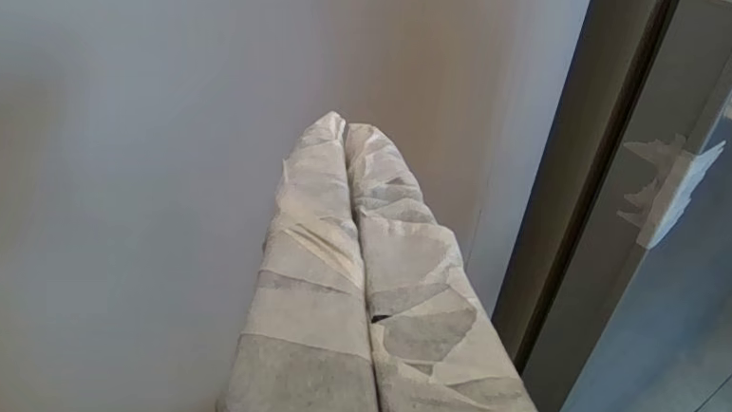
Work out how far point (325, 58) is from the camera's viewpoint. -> 28.4 cm
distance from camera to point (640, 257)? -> 53.5 cm
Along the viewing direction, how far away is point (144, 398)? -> 34.5 cm
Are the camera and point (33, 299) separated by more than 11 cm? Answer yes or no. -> yes
